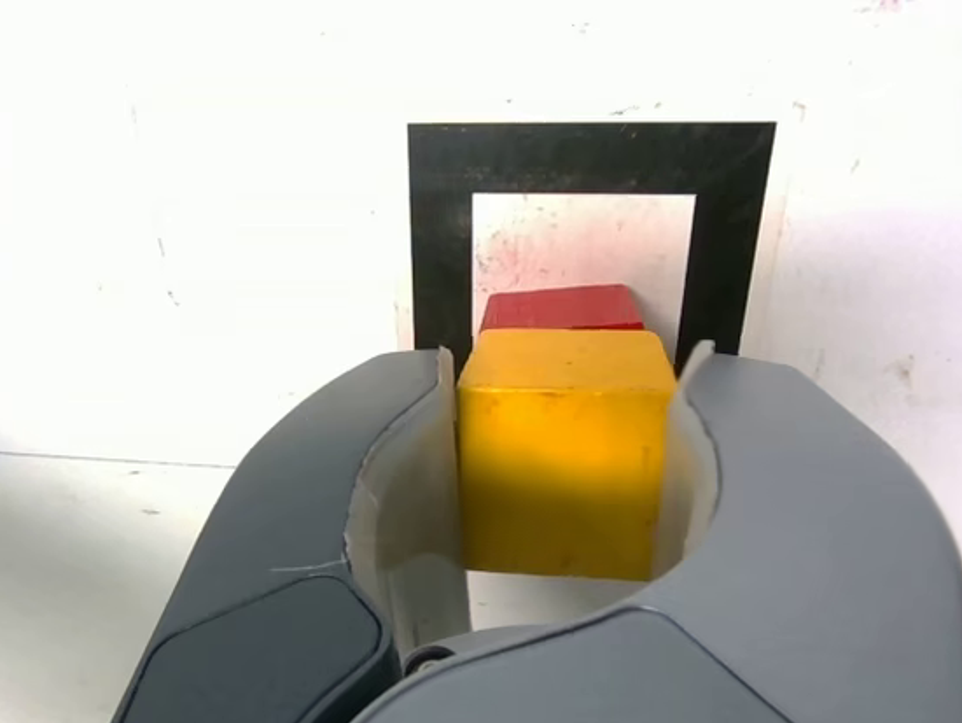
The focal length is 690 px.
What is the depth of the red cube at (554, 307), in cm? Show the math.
Actual span ≈ 4.1 cm
Edges: (484, 309), (638, 305)
Span in the image = √((638 − 484)² + (309 − 305)²) = 154 px
Distance from the camera = focal length × actual span / span in the image = 690 × 4.1 / 154 = 18.4 cm
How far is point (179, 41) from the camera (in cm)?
18.5
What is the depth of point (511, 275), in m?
0.200
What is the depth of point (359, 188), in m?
0.195
